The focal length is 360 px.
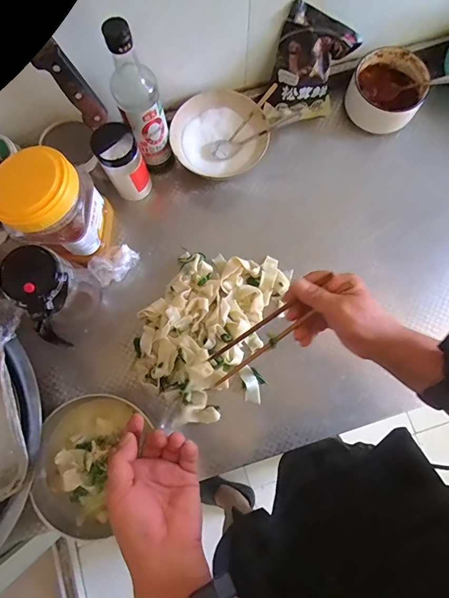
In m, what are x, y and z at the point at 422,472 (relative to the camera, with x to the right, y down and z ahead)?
(0.215, 0.189, 0.390)

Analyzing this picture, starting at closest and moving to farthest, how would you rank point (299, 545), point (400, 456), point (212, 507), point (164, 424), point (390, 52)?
point (299, 545) < point (400, 456) < point (164, 424) < point (390, 52) < point (212, 507)

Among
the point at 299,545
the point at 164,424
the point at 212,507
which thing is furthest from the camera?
the point at 212,507

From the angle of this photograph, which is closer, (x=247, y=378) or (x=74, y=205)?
(x=74, y=205)

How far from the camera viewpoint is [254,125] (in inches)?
23.72

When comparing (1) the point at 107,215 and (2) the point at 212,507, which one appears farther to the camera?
(2) the point at 212,507

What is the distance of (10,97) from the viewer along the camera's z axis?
51.7 cm

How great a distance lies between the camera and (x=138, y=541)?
30.6cm

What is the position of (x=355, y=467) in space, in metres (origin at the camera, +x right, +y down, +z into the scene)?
(0.148, 0.190, 0.405)

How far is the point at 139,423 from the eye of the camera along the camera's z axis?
0.379m

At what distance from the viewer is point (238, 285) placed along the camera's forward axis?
1.923 ft

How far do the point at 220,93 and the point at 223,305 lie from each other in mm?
355

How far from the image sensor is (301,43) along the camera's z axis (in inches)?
21.35

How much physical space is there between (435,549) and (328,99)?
67.7 centimetres

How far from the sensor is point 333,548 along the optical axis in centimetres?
36.1

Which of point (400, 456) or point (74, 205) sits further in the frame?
point (74, 205)

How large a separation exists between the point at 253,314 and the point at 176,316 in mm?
122

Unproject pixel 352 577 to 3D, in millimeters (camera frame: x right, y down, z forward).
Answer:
(123, 268, 346)

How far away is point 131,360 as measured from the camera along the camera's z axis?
1.895ft

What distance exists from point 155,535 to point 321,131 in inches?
26.55

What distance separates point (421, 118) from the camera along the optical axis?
661 millimetres

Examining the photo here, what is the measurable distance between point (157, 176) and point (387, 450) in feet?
1.803

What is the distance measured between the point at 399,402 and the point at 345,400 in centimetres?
7.6
